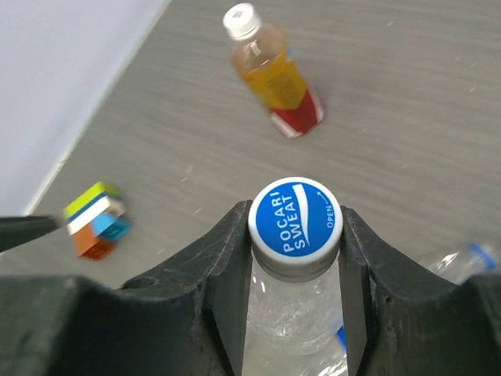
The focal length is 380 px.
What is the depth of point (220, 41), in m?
0.619
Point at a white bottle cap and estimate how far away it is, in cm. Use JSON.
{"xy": [294, 221], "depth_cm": 11.8}
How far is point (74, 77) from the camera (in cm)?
67.7
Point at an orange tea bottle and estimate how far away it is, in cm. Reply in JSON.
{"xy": [264, 64], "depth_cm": 37.8}
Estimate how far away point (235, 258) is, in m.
0.100
